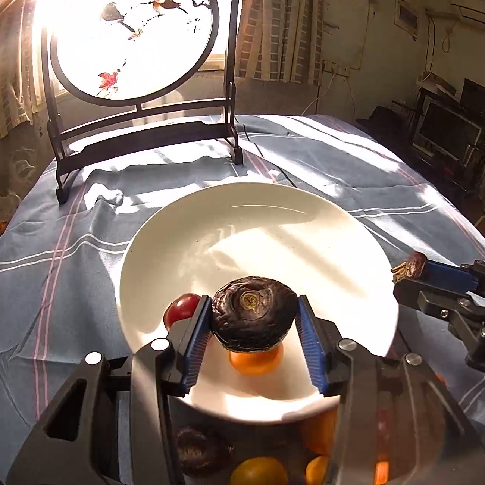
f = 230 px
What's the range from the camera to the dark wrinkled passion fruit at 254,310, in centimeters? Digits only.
11.3
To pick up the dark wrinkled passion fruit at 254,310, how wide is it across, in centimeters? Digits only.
4.2
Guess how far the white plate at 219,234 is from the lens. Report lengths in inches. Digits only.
9.9
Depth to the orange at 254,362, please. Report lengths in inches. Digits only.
5.4
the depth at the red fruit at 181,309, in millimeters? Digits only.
145
